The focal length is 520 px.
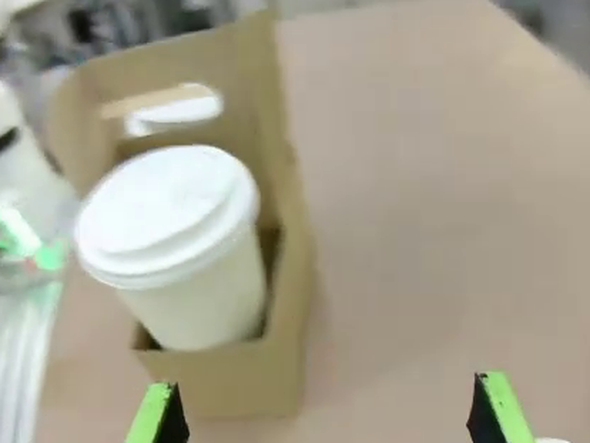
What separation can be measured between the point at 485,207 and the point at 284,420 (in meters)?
0.250

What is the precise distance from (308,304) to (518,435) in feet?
0.932

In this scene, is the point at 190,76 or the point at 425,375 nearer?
the point at 190,76

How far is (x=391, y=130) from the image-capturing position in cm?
53.8

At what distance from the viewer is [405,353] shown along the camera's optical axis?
346mm

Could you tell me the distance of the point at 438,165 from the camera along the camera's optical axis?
1.584 ft

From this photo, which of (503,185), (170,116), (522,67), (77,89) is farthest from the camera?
(522,67)

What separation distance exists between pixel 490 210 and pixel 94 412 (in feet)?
1.194

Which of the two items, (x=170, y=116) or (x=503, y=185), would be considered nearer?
(x=170, y=116)

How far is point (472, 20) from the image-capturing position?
0.719 metres

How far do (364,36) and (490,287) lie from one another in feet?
1.565

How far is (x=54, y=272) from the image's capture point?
68.5 centimetres

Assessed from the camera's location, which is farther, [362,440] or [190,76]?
[362,440]

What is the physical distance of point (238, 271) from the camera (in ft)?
0.844

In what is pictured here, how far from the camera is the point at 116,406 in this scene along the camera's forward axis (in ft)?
1.164

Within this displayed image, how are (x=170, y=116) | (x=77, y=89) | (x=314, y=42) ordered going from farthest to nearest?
(x=314, y=42) → (x=170, y=116) → (x=77, y=89)

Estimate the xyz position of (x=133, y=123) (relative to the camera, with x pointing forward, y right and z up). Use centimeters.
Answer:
(28.0, -9.1, 5.6)

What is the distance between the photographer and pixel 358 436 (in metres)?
0.309

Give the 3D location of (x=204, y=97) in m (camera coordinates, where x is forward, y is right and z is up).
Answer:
(0.278, -0.050, 0.068)

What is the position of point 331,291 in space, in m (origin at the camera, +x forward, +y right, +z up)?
(0.397, 0.028, -0.054)

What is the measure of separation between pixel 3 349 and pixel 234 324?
495 mm

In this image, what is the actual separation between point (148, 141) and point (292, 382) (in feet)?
0.555

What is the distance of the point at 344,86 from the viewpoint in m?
0.622
